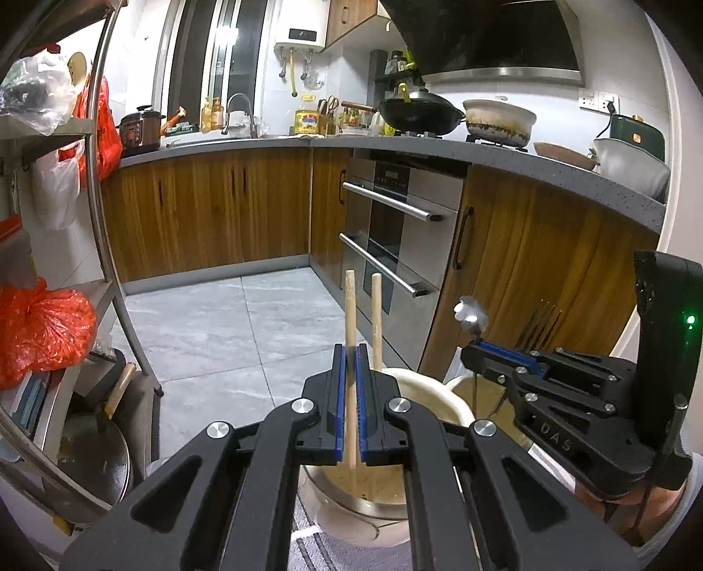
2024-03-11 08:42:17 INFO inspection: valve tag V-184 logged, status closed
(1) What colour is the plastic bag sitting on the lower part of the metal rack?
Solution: Bright red
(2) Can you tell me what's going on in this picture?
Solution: A black gripper is positioned by cream containers holding chopsticks and utensils, in a kitchen with wood-look cabinets, a grey counter and a tiled floor.
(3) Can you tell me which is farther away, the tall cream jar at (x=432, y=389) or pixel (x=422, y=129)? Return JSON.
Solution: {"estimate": "pixel (x=422, y=129)"}
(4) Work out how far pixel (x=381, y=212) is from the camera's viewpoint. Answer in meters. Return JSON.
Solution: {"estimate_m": 0.870}
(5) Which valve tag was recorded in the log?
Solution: V-184
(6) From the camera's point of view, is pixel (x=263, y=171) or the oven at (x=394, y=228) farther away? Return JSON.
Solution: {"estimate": "pixel (x=263, y=171)"}
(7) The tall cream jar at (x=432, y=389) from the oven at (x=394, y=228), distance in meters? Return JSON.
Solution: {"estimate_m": 0.730}
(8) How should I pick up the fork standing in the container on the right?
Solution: Hold it gently by the handle or neck, keep clear of the prongs, and lift it straight up.
